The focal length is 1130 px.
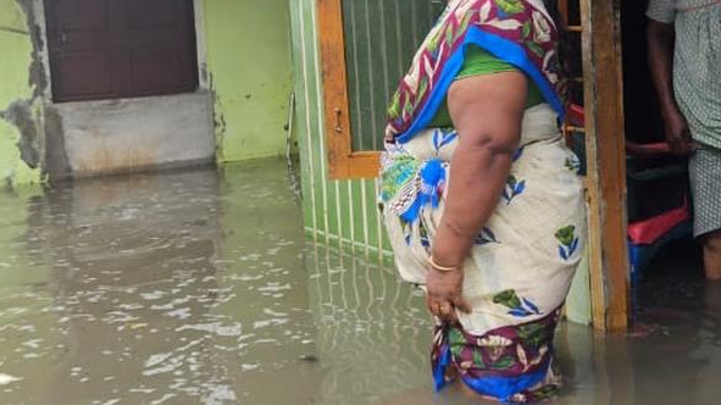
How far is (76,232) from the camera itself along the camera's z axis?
6.21 metres

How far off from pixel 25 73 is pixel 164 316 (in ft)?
14.9

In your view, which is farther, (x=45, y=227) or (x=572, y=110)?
(x=45, y=227)

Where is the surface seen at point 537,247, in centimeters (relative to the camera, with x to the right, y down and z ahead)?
(46, 12, 295)

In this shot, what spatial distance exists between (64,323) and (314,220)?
1.58 metres

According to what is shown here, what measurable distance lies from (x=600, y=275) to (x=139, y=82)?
5.66 meters

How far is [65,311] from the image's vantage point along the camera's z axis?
4.48 metres

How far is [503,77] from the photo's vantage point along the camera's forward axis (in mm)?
2752

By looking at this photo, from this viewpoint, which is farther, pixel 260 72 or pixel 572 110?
pixel 260 72

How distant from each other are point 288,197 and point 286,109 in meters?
2.23

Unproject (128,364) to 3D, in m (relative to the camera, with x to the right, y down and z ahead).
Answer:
(-0.76, 0.53, 3.74)

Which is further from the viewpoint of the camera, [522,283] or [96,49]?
[96,49]

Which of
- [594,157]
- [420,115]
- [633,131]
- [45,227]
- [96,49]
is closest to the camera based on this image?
[420,115]

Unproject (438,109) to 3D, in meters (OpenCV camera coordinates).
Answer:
(0.20, -0.24, 2.90)

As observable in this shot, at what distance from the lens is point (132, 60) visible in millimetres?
8564

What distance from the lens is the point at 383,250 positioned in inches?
198

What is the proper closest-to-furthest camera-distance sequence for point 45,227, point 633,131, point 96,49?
1. point 633,131
2. point 45,227
3. point 96,49

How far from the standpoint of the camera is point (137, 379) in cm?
356

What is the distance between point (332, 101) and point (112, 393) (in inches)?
72.4

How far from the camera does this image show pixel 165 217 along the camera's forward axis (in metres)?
6.51

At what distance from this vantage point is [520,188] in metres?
2.92

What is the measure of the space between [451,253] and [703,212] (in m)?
1.63

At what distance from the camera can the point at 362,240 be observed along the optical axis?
16.9ft
